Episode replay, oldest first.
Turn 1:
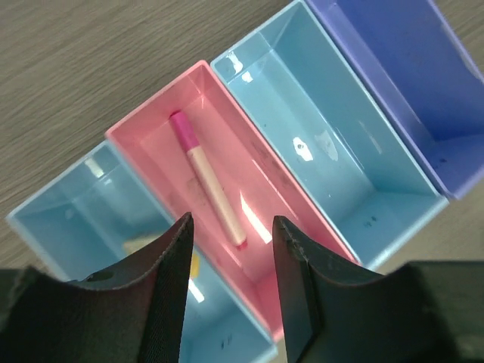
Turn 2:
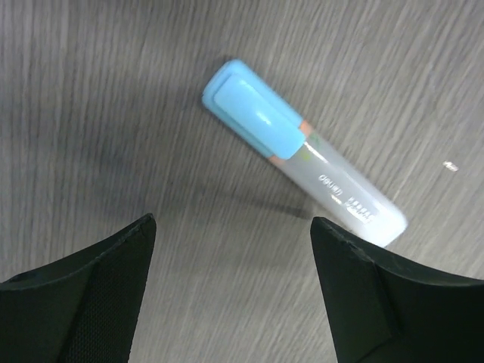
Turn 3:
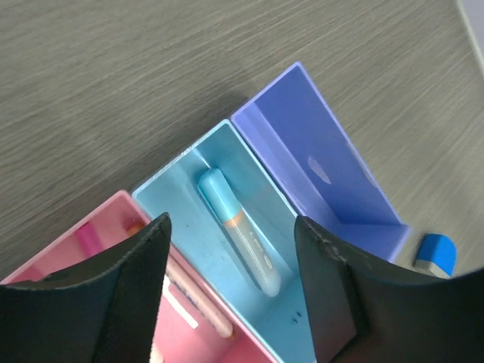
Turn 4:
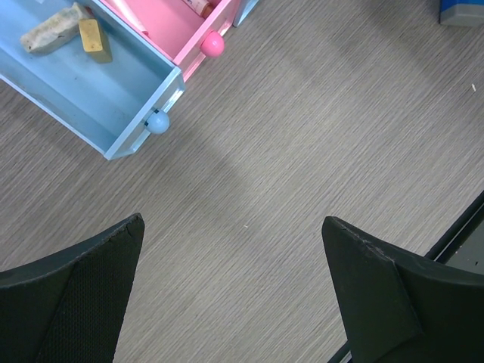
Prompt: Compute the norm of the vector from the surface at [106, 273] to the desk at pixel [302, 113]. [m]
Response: 0.231 m

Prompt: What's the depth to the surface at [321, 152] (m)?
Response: 0.293 m

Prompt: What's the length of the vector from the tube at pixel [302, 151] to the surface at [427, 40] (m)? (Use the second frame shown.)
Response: 0.072 m

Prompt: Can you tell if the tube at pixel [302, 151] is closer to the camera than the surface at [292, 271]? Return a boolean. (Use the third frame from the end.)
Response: True

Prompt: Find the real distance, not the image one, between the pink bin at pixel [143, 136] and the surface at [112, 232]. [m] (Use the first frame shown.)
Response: 0.082 m

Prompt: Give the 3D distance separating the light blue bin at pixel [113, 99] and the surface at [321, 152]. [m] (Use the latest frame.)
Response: 0.195 m

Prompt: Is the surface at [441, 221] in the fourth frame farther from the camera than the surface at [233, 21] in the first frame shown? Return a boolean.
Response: True

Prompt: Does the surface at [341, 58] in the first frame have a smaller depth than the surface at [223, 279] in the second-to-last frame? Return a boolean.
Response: True

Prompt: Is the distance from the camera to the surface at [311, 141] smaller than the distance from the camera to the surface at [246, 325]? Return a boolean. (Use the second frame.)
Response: True

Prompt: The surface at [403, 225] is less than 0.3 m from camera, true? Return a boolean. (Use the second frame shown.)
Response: True

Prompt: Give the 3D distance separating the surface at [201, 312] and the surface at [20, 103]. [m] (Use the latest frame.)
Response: 0.243 m

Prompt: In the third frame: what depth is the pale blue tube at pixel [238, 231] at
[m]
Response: 0.238 m

